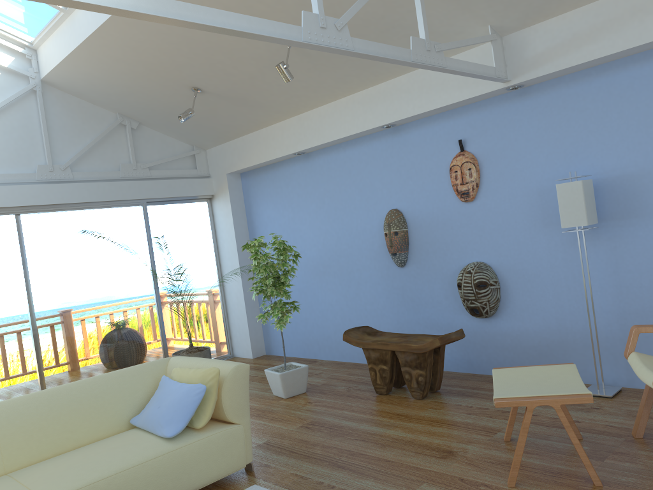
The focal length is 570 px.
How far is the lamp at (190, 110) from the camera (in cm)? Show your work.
Edges: (199, 88), (182, 123)
Physical size: about 36.7 cm
Size in pixels = sqrt((199 - 182)^2 + (123 - 88)^2) = 39 px
Depth = focal length * physical size / size in pixels = 570 * 36.7 / 39 = 536.4 cm
